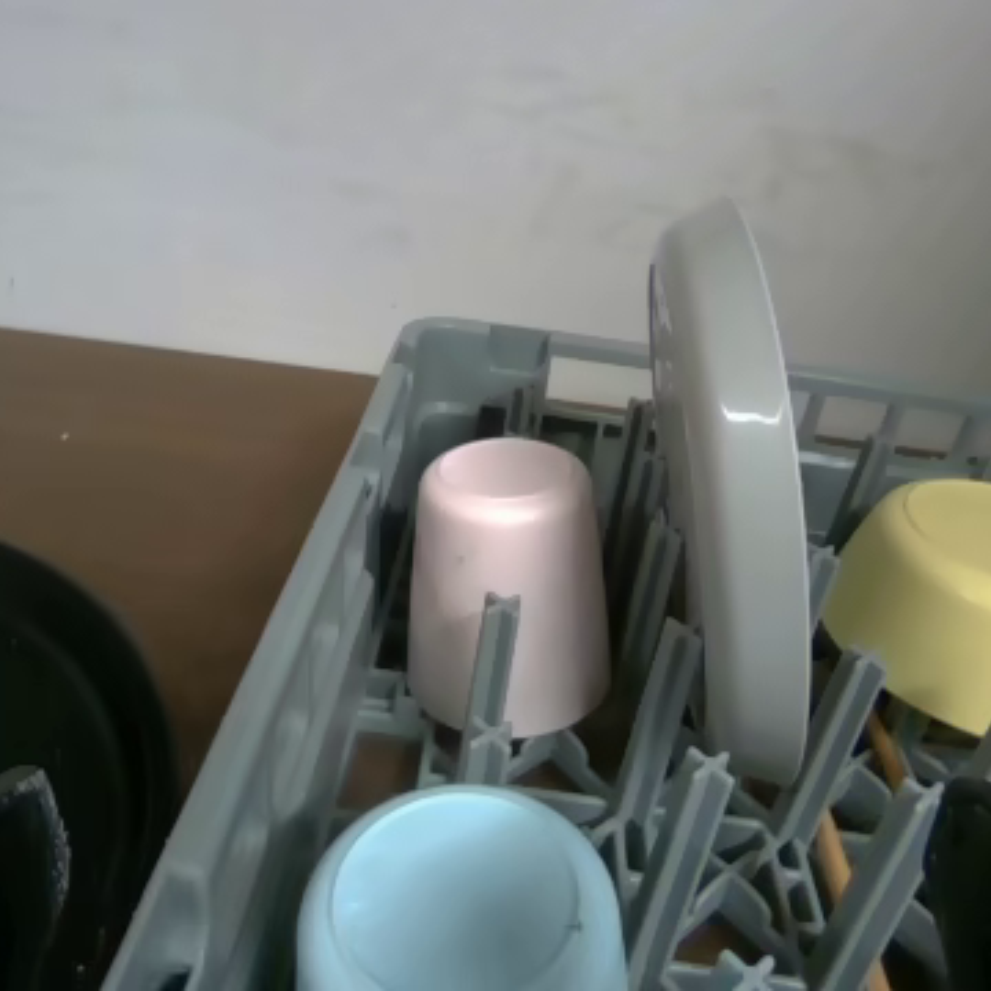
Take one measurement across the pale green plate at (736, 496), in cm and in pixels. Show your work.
Real size ≈ 15.4 cm
Edge pixels: (695, 216), (776, 783)
Apparent size = √((776 - 695)² + (783 - 216)²) = 573 px
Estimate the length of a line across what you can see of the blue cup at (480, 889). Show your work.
Real size ≈ 5.4 cm
Edge pixels: (309, 889), (609, 889)
Apparent size = 609 - 309 = 300 px
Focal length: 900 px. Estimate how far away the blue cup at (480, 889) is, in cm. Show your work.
Distance = focal length × real size / apparent size = 900 × 5.4 / 300 = 16.2 cm
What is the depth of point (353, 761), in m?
0.31
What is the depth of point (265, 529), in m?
0.44
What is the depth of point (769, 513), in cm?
20.5
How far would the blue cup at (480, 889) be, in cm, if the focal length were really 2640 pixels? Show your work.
Distance = focal length × real size / apparent size = 2640 × 5.4 / 300 = 47.5 cm
